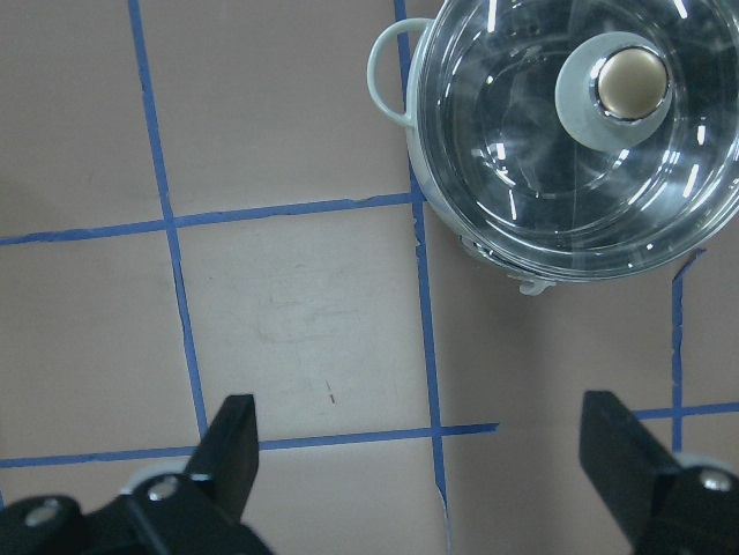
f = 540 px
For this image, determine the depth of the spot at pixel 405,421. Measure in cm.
54.3 cm from the camera.
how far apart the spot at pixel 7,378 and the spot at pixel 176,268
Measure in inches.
Straight line: 8.6 in.
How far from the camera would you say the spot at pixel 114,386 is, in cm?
It's roughly 54.9 cm from the lens.
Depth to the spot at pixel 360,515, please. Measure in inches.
It's 22.1 in away.
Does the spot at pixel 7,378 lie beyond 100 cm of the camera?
No.
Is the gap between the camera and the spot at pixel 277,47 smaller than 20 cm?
No.
